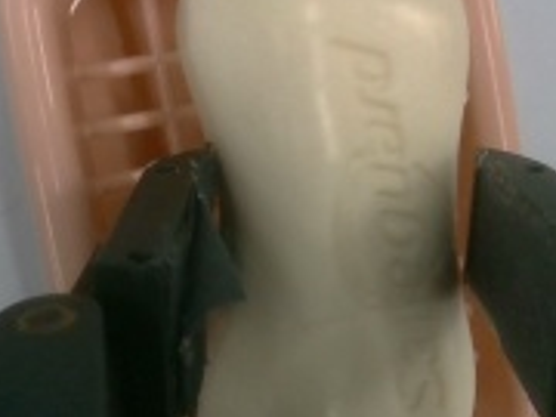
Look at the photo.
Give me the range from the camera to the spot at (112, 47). From the lens, the spot at (112, 47) is about 125 millimetres away.
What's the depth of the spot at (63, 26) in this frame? In camera coordinates, the spot at (63, 26) has a depth of 115 millimetres.
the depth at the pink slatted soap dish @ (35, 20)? From the lens, the pink slatted soap dish @ (35, 20) is about 108 millimetres away.
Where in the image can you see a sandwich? I can't spot any sandwich.
